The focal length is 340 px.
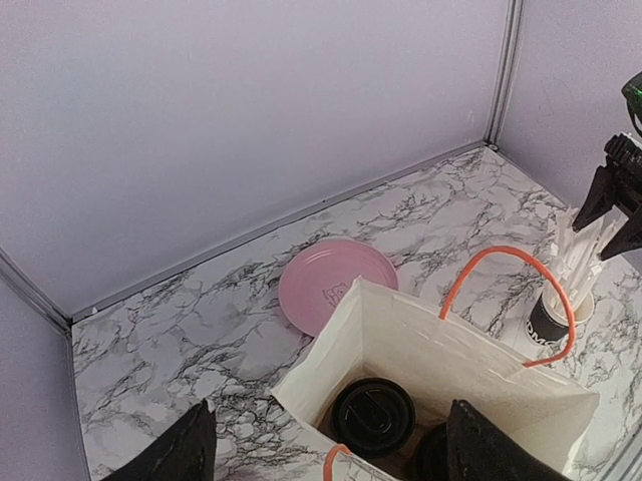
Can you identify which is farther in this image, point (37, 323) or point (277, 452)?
point (37, 323)

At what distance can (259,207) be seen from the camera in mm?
671

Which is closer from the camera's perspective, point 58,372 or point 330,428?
point 330,428

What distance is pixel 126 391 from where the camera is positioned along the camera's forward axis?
0.470m

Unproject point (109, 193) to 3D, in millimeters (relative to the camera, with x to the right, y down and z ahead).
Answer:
(-367, -90, 487)

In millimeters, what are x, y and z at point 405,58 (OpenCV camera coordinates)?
(157, -376, 592)

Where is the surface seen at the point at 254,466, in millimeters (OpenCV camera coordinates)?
(-100, 302, 393)

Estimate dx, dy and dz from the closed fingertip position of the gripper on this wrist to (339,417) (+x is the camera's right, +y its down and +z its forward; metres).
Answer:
(0.012, 0.120, 0.223)

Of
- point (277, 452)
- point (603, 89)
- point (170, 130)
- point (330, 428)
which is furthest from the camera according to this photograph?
point (603, 89)

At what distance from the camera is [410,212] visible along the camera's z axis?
2.246 ft

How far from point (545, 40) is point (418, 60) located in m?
0.347

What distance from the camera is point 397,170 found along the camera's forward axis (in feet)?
2.566

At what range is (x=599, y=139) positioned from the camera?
22.82 inches

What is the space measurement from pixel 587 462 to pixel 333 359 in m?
0.439

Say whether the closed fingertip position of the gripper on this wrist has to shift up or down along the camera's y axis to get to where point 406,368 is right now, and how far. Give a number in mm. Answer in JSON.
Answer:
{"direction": "down", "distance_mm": 70}

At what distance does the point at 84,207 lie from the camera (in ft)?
1.556

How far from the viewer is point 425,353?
11.34 inches

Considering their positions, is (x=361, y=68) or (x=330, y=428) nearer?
(x=330, y=428)

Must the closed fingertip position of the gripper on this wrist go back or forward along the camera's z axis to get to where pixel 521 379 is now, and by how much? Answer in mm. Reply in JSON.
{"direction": "forward", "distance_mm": 129}

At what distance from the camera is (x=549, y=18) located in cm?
54.3

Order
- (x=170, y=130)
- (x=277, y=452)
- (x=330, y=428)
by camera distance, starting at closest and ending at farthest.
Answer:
1. (x=330, y=428)
2. (x=277, y=452)
3. (x=170, y=130)

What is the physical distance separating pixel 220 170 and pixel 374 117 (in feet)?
1.072

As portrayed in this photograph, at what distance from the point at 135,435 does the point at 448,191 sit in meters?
0.773

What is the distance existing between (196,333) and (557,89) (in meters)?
0.943

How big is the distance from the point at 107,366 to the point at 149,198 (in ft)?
1.030

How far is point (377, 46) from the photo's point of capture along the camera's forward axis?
0.549m

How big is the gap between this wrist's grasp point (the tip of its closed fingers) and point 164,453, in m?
0.049
